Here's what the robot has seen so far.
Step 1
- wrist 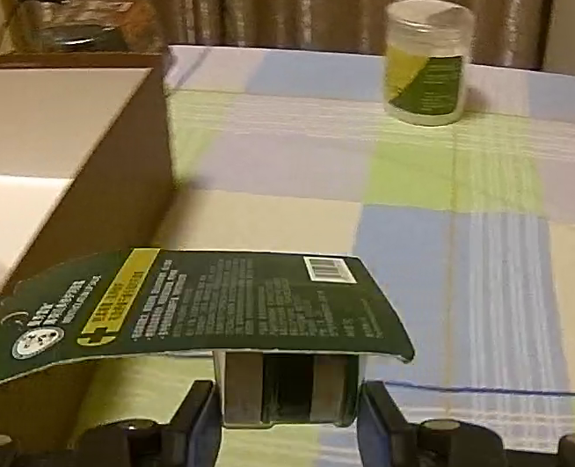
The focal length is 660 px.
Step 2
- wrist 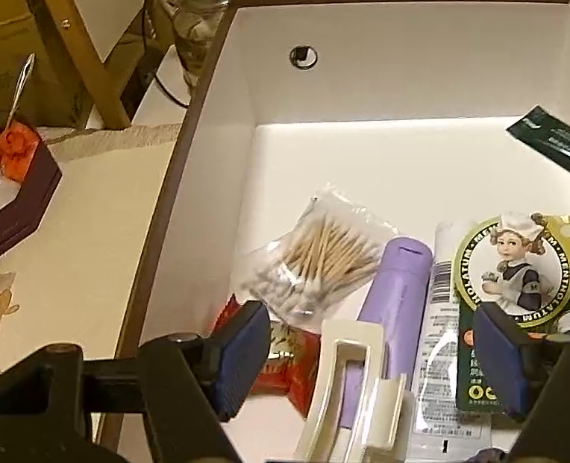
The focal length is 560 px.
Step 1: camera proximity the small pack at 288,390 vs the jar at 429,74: the small pack
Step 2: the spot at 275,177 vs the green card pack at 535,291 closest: the green card pack at 535,291
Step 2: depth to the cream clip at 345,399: 10.4 inches
